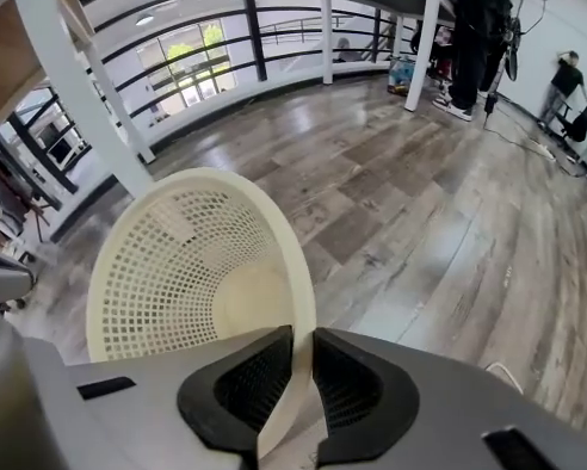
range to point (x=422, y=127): 0.723 m
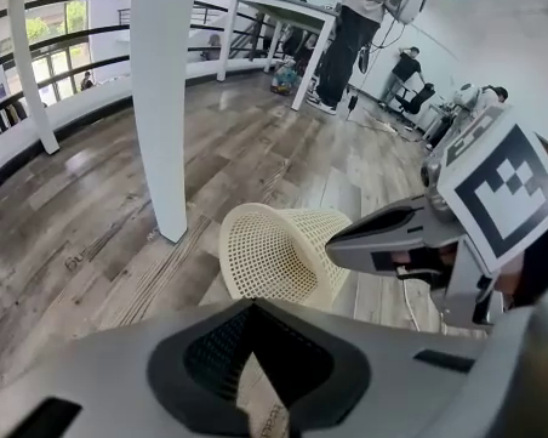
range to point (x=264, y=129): 0.934 m
